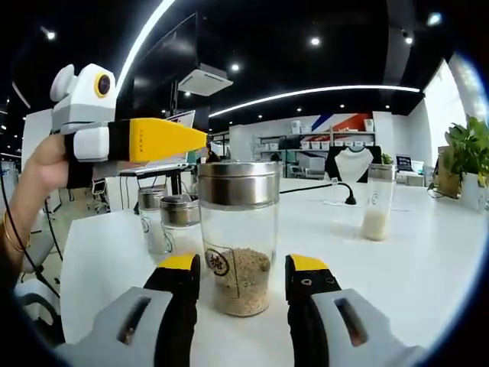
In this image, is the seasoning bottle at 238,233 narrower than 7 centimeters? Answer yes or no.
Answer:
yes
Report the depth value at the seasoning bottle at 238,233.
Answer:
3.5 inches
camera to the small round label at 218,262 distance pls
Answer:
3.7 inches
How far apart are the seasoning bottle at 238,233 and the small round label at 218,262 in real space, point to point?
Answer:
1.0 inches
